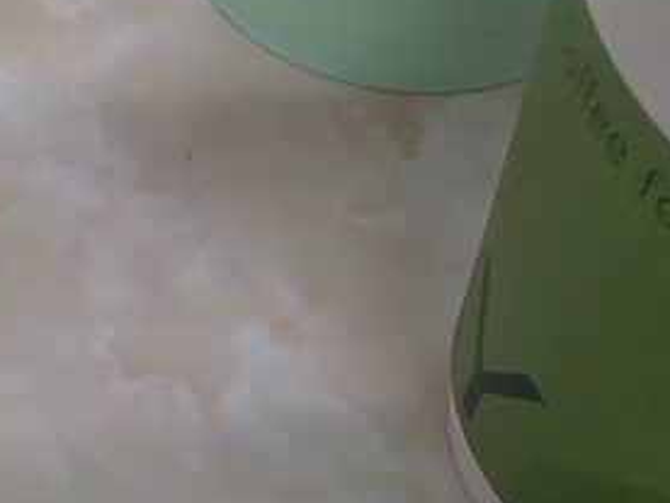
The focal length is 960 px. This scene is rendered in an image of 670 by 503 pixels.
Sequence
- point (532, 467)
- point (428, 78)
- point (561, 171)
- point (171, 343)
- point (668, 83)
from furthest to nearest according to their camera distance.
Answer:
point (428, 78), point (171, 343), point (532, 467), point (561, 171), point (668, 83)

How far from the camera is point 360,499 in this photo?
16.1cm

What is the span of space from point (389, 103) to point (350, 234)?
0.039 meters

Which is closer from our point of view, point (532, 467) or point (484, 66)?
point (532, 467)

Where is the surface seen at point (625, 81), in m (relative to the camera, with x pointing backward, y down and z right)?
(-0.088, -0.015, 0.025)

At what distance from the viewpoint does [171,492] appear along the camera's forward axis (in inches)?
6.17

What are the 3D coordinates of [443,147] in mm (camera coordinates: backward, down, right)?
(-212, -23, 23)

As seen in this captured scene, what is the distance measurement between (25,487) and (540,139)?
0.099 m

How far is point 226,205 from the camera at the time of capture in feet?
0.639

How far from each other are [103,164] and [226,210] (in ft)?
0.093

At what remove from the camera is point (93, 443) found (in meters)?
0.160

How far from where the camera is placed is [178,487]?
157mm

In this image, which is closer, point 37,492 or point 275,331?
point 37,492

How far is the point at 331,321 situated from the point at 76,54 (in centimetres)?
8.9

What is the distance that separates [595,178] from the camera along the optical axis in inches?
3.84

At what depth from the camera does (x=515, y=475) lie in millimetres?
144

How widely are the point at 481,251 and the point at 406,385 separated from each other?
0.134ft

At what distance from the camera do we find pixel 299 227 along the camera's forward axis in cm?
19.4

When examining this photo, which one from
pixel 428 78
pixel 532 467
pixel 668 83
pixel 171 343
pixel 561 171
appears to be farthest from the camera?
pixel 428 78

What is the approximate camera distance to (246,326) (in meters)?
0.178

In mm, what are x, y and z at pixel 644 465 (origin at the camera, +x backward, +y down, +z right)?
(-117, 25, 35)

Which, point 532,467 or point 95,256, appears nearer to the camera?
point 532,467

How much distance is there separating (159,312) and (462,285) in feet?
0.193
